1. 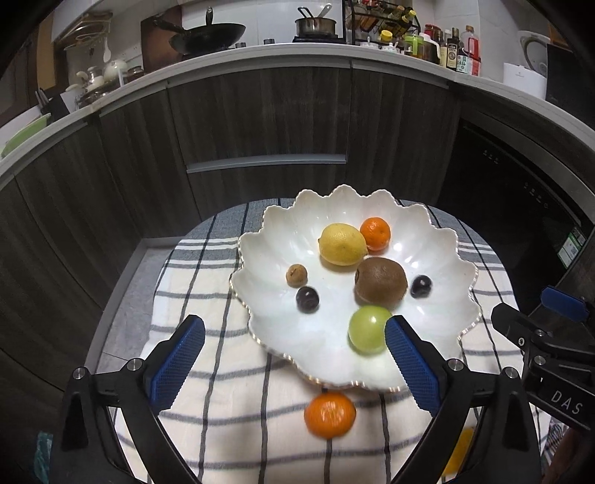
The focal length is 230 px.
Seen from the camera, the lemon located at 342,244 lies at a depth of 27.4 cm.
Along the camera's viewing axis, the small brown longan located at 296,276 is 27.5 cm out.
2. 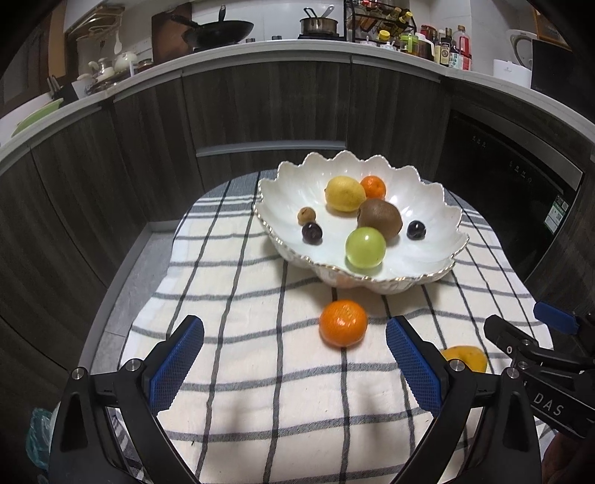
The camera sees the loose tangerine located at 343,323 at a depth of 19.4 cm.
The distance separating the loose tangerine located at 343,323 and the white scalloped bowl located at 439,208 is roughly 24.3 cm.
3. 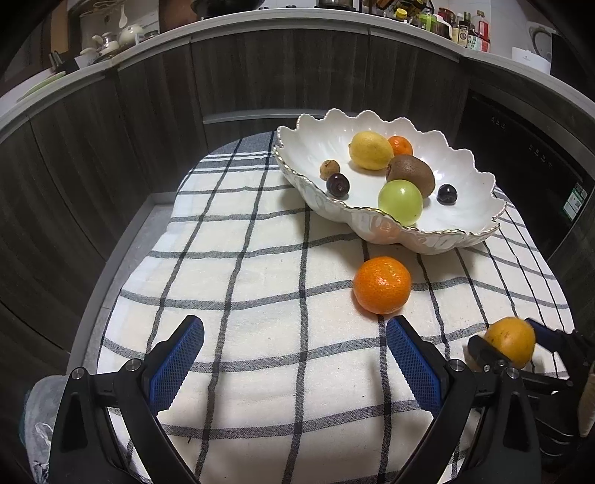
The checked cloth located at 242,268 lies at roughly 20.1 cm from the camera.
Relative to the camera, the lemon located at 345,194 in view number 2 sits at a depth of 31.8 cm.
